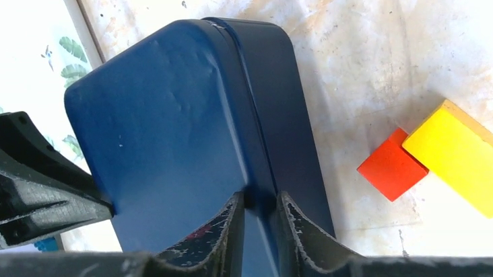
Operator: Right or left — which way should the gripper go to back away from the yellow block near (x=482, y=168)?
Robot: left
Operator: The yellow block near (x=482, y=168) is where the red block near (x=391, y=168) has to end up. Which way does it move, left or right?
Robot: right
